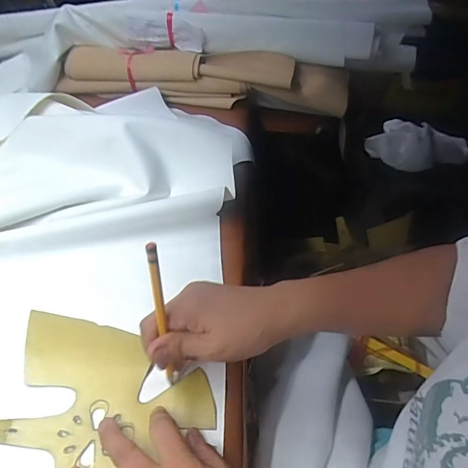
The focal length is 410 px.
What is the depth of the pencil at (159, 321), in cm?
33.2
